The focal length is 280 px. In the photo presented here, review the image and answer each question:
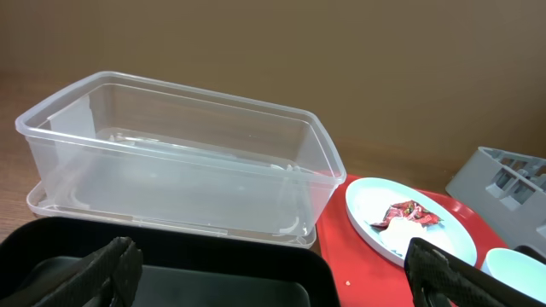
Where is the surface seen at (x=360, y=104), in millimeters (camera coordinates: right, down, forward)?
(194, -112, 617)

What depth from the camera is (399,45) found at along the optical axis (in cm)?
55.8

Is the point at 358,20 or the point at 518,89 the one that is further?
the point at 518,89

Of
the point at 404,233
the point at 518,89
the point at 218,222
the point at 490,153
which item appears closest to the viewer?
the point at 218,222

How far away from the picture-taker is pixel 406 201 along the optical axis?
0.435 m

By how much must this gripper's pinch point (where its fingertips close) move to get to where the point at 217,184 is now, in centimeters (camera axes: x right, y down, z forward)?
(-5.6, -0.3, 18.8)

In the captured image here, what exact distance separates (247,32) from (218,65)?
0.280ft

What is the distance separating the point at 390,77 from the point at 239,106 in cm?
36.0

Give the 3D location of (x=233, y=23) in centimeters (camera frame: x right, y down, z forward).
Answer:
(-7.5, -24.8, 52.0)

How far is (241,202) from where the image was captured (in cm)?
30.7

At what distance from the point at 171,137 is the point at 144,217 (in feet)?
0.553

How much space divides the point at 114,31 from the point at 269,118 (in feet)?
1.148

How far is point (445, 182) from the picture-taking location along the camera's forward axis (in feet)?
1.854

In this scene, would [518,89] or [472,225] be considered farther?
[518,89]

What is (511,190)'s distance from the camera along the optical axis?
43.4 centimetres

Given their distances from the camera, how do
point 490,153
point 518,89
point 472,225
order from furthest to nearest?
point 518,89 > point 490,153 > point 472,225

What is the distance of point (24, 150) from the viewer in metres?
0.357

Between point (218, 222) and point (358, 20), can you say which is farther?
point (358, 20)

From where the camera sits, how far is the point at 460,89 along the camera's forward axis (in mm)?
613

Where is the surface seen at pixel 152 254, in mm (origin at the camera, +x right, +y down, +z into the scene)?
(-114, 94, 259)

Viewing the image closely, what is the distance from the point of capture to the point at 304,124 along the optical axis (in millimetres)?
429

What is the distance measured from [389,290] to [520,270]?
0.606 feet

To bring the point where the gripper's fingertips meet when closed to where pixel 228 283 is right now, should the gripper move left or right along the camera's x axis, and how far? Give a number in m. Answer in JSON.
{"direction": "left", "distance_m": 0.042}

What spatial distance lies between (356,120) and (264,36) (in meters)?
0.275

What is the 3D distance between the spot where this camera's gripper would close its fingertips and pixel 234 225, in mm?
235

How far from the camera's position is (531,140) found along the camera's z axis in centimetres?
69.3

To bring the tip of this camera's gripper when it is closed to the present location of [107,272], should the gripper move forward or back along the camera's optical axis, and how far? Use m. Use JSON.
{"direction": "back", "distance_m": 0.018}
